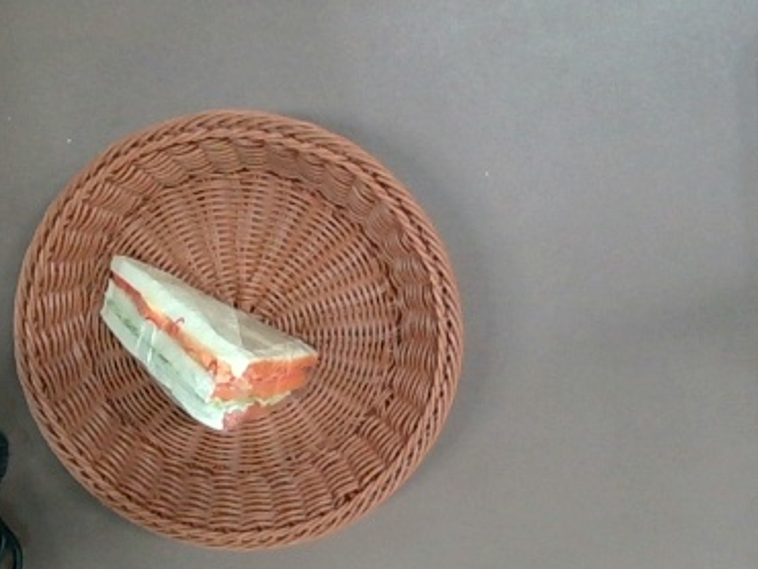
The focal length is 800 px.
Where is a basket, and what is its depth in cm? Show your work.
Position in the image: (347, 211)
Edge pixels: (15, 330), (464, 330)
Size in pixels = 464 - 15 = 449 px
Real size: about 30.0 cm
Distance from the camera = focal length * real size / size in pixels = 800 * 30.0 / 449 = 53.5 cm
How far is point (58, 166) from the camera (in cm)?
55.1
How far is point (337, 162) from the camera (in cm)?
49.5
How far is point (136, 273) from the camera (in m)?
0.528
